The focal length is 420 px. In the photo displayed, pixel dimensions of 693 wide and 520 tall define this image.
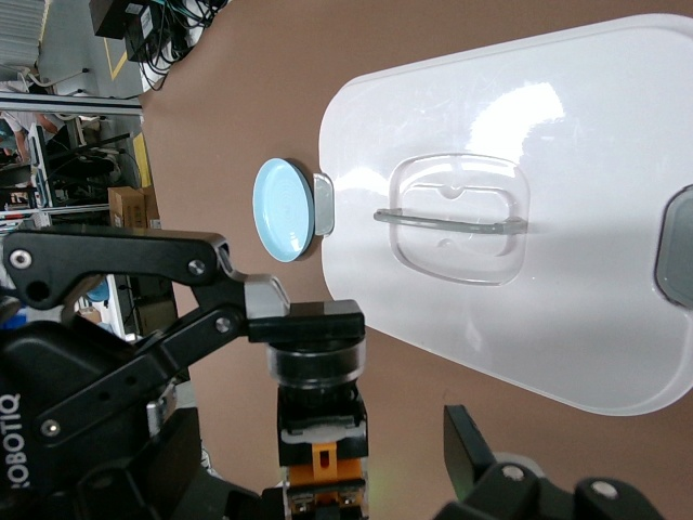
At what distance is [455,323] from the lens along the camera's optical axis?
33.6 cm

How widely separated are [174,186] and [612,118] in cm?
114.1

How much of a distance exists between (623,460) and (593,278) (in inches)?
10.26

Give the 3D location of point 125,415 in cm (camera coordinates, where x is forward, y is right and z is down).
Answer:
(16.2, -8.7, 6.0)

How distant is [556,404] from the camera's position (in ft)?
1.440

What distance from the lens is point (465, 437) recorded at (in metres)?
0.124

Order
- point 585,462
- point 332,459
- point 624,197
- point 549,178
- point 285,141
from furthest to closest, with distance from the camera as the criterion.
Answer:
point 285,141 > point 585,462 > point 549,178 > point 624,197 > point 332,459

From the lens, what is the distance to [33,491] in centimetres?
15.5

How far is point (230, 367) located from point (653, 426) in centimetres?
94.3

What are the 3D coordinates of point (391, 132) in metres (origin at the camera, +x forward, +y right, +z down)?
(0.351, 0.035, -0.108)

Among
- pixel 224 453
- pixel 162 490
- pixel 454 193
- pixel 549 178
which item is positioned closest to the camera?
pixel 162 490

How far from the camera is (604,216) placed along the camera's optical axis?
24.1 cm

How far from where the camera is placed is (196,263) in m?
0.155

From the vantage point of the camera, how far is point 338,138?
15.62 inches

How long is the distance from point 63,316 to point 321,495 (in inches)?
4.77

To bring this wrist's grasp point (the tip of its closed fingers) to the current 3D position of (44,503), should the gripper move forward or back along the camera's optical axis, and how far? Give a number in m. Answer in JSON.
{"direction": "back", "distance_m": 0.061}

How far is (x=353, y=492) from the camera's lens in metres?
0.159

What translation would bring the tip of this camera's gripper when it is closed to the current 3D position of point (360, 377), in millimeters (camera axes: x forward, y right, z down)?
(514, 28, 127)

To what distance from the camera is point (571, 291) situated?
263 millimetres

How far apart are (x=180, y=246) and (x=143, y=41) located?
1.176m

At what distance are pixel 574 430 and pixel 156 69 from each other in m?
1.189

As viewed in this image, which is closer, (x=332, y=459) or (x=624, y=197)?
(x=332, y=459)

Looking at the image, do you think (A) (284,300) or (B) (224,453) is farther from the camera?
(B) (224,453)

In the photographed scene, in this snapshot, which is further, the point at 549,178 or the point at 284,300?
the point at 549,178

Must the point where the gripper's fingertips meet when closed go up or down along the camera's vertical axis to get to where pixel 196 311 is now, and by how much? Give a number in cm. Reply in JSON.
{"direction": "up", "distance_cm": 4.0}

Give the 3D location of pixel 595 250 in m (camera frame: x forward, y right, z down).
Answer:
(0.249, 0.147, -0.007)

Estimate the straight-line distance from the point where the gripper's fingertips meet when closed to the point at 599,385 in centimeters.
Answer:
19.5
